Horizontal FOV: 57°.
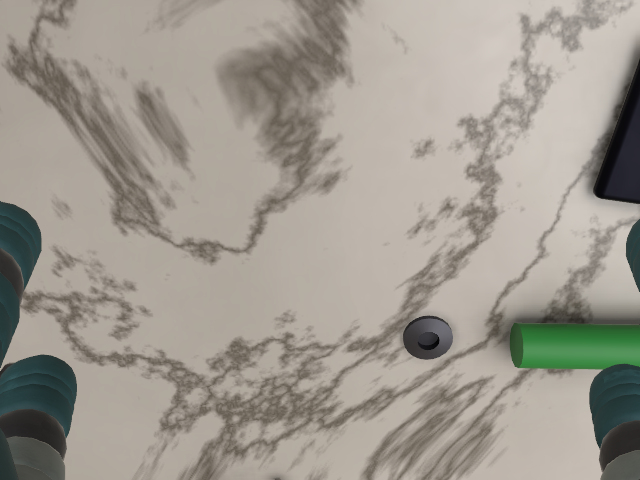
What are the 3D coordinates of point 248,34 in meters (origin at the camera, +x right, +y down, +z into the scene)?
(-0.042, -0.121, 0.348)

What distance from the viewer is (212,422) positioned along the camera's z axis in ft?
1.556

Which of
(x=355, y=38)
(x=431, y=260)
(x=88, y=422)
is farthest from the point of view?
(x=88, y=422)

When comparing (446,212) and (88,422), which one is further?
(88,422)

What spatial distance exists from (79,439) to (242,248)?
0.228 m

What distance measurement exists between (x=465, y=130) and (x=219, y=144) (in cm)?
15.5

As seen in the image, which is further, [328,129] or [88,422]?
[88,422]

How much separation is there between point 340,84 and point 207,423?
287 millimetres

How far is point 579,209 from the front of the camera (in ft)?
1.276

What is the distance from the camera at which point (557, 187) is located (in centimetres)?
38.3

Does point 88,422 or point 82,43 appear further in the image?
point 88,422

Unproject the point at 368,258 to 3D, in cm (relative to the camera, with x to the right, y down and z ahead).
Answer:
(3.3, 1.3, 40.8)

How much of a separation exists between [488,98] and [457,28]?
4.6 centimetres

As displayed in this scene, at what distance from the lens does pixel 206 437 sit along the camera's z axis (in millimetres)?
481

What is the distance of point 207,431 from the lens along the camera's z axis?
1.569 ft

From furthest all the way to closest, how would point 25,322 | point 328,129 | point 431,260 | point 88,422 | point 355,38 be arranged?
point 88,422 > point 25,322 > point 431,260 > point 328,129 > point 355,38

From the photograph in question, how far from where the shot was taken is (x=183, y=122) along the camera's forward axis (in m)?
0.371

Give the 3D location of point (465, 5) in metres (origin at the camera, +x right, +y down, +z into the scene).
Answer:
(0.083, -0.134, 0.338)

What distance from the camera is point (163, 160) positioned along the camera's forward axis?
38.2cm

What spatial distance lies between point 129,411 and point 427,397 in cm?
23.6

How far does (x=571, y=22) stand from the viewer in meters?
0.340

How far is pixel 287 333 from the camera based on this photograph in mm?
436

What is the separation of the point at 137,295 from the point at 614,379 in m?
0.357
